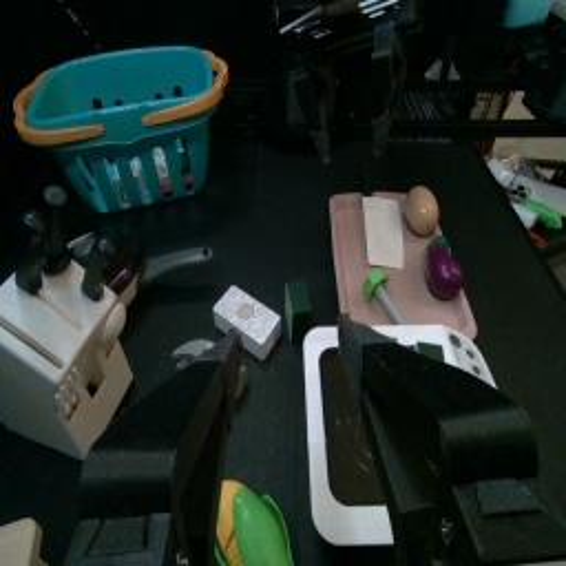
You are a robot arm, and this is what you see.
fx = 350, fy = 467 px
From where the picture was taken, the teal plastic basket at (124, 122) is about 42.3 centimetres away.
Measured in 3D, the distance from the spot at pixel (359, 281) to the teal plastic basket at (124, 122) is 32.1 centimetres.
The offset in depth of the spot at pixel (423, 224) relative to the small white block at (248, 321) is 8.5 centimetres.
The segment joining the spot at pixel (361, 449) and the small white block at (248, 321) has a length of 14.8 centimetres.
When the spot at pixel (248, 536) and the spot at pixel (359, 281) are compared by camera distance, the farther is the spot at pixel (359, 281).
